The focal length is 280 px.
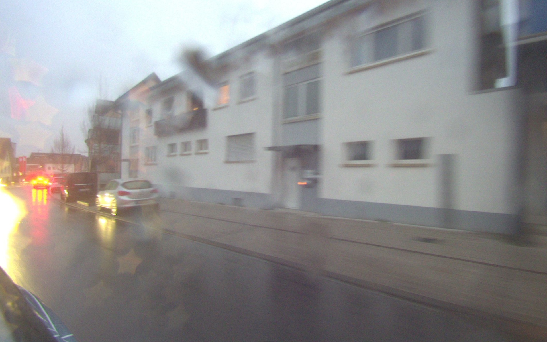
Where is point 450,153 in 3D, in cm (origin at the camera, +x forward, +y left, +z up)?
(745, -475, 43)

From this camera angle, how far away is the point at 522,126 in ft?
19.2

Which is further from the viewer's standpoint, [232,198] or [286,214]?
[232,198]

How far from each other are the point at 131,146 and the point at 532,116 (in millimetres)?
24220

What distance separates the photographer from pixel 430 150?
7913mm

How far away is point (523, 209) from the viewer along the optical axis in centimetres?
629

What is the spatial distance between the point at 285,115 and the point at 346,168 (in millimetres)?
3690

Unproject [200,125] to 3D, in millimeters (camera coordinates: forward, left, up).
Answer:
(15698, 3776, 2408)

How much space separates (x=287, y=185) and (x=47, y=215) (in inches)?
399

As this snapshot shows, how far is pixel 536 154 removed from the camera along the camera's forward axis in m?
5.64

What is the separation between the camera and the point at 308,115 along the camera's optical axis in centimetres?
1096

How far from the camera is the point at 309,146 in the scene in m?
10.8

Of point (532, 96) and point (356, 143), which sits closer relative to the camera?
point (532, 96)

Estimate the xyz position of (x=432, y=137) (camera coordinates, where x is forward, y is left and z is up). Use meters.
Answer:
(7.83, -4.48, 0.87)

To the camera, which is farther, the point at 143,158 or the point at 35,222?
the point at 143,158

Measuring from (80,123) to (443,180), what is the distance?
60.8 feet

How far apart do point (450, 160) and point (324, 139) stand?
4.02 metres

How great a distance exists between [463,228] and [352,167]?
136 inches

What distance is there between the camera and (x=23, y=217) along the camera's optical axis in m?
10.8

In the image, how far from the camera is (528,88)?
18.8 feet

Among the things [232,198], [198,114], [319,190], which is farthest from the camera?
[198,114]

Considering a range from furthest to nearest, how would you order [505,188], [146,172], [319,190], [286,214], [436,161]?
1. [146,172]
2. [286,214]
3. [319,190]
4. [436,161]
5. [505,188]

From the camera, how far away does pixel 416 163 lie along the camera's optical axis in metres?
8.07
